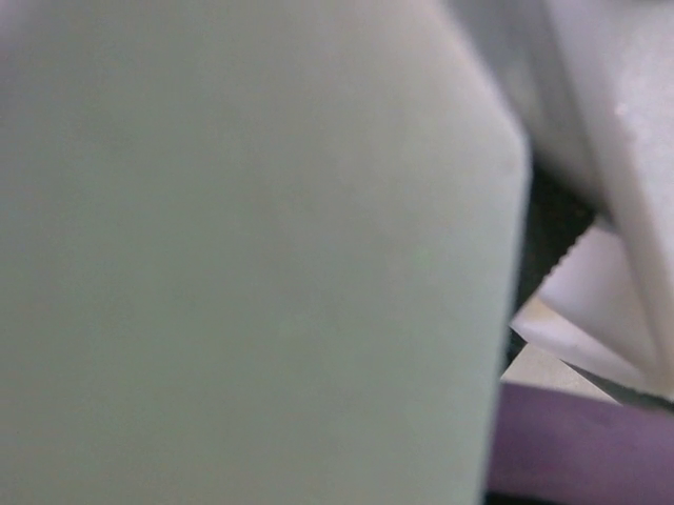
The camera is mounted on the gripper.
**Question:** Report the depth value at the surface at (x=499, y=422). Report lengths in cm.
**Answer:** 3.2 centimetres.

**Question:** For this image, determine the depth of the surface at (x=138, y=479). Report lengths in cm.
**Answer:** 3.0 centimetres.

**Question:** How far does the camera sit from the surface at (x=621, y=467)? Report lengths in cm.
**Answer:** 3.0 centimetres.

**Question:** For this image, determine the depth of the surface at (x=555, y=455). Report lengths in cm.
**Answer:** 3.0 centimetres.

